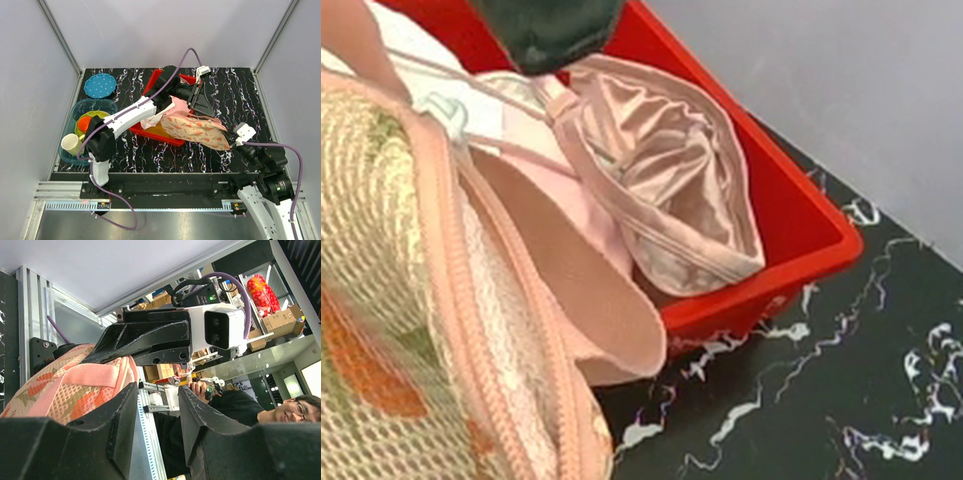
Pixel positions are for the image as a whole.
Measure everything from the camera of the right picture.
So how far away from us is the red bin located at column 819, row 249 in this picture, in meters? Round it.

0.61 m.

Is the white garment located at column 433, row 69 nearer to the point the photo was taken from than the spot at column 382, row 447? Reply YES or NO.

NO.

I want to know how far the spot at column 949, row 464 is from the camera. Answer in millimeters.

614 mm.

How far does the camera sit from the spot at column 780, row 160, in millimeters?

635 mm.

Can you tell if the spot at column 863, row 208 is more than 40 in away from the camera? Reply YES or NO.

NO.

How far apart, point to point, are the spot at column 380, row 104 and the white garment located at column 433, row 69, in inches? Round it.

17 in.

